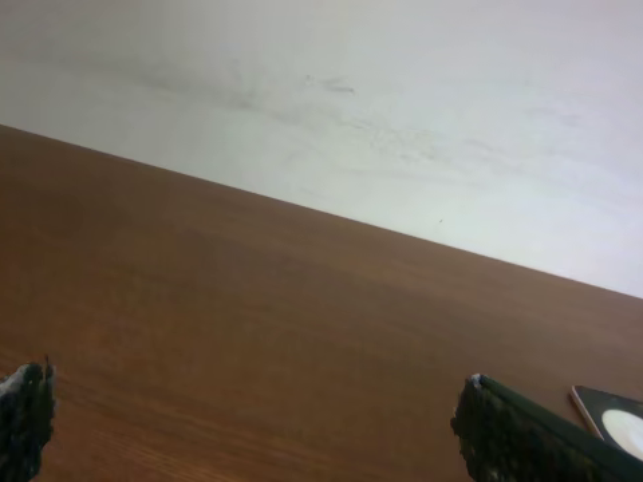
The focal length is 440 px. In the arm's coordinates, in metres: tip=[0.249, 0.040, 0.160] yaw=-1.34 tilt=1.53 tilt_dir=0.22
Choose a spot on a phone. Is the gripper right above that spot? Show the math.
Phone: pixel (634, 427)
Going straight down, the gripper lands: below the picture
Gap right in the picture ~ 0.344 m
Gap up in the picture ~ 0.170 m
Picture right, in the arm's axes = (cos(yaw), sin(yaw)) = (cos(-1.34), sin(-1.34)) = (0.229, -0.973)
Picture up, in the arm's axes = (-sin(yaw), cos(yaw)) = (0.973, 0.229)
Move = gap right * picture right + gap up * picture up = 0.344 * (0.229, -0.973) + 0.170 * (0.973, 0.229) = (0.244, -0.296) m
Target = tip + move = (0.249, 0.040) + (0.244, -0.296) = (0.493, -0.256) m
Length of the move = sqrt(0.244**2 + (-0.296)**2) = 0.384 m
Lined up (within 0.02 m)? 0.384 >= 0.02, so no
